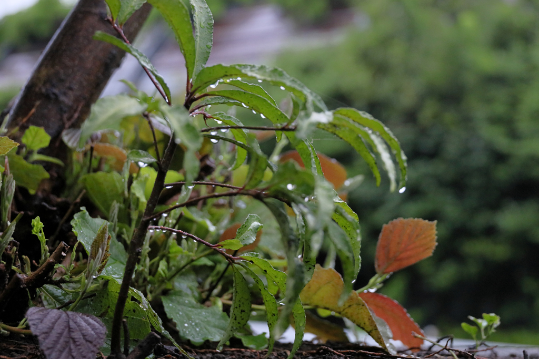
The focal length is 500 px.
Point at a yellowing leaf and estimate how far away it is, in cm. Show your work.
Location: (330, 298)
Edges: (311, 278), (387, 348)
Size in the image = √((387 − 311)² + (348 − 278)²) = 103 px
True size ≈ 8.3 cm
Distance from the camera = focal length × true size / size in the image = 500 × 8.3 / 103 = 40.3 cm
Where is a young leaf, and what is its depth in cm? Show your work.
Location: (268, 306)
Edges: (246, 265), (272, 348)
Size in the image = √((272 − 246)² + (348 − 265)²) = 87 px
True size ≈ 5.5 cm
Distance from the camera = focal length × true size / size in the image = 500 × 5.5 / 87 = 31.6 cm
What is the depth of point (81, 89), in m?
0.486
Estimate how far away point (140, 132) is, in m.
0.547
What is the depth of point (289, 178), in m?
0.257
